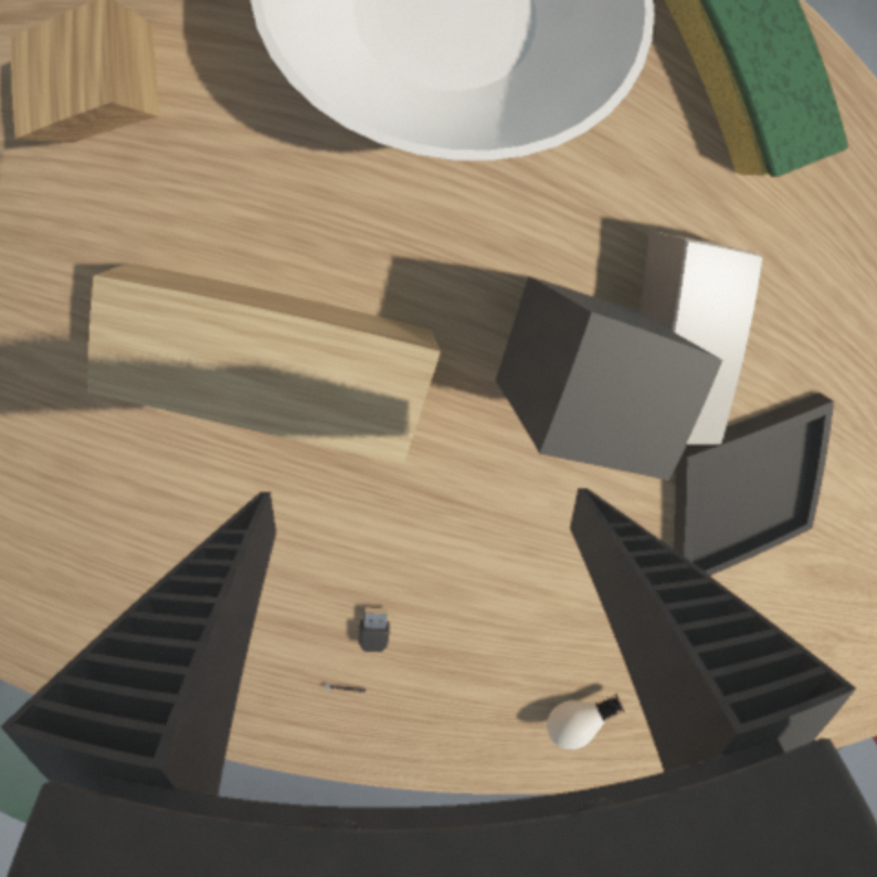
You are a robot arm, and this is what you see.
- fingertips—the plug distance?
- 15.2 centimetres
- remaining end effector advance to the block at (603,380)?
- 2.0 centimetres
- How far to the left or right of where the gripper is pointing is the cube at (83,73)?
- left by 10.8 centimetres
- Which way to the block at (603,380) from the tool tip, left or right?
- right
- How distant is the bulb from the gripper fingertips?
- 26.3 centimetres
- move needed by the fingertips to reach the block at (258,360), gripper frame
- left by 5.6 centimetres, then up by 2.8 centimetres, then forward by 5.2 centimetres
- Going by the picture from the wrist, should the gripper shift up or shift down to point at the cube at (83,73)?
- up
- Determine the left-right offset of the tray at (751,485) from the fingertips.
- right by 19.5 centimetres
